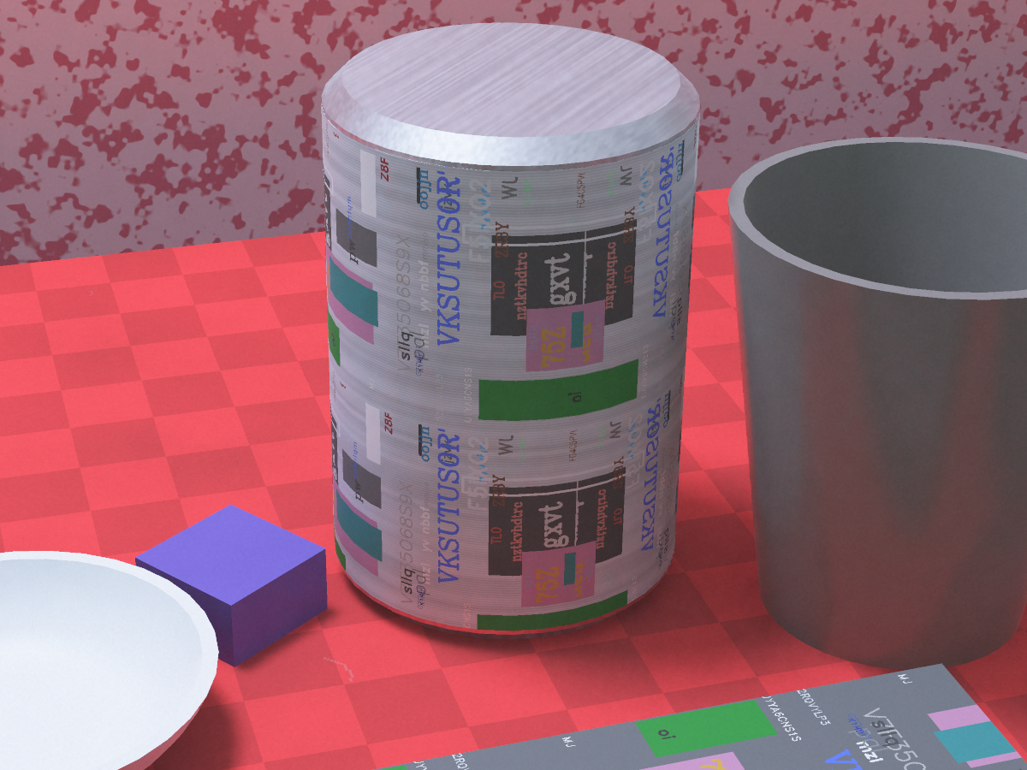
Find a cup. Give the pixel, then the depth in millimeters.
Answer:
(887, 393), 390 millimeters

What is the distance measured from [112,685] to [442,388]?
87 millimetres

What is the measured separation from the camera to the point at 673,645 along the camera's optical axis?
1.423 feet

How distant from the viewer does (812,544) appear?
0.42 metres

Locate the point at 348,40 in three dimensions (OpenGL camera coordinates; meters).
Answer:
(-0.053, 0.111, -0.681)

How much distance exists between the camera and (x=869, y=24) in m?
0.73

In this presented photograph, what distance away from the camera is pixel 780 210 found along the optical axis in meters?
0.44

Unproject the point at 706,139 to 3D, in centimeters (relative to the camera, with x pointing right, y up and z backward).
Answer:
(6.7, 8.5, -73.6)

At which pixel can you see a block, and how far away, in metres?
[244, 578], 0.426 metres

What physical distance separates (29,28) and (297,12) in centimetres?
8.4

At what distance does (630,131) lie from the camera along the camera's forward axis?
15.36 inches

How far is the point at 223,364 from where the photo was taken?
0.54 metres

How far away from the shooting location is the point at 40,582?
42.5 centimetres

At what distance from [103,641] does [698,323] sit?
0.683ft

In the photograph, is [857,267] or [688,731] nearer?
[688,731]

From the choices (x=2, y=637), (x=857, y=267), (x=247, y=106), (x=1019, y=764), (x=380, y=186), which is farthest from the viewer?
(x=247, y=106)

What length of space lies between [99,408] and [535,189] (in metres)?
0.18

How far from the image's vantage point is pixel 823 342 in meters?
0.39

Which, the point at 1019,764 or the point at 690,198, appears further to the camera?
the point at 690,198
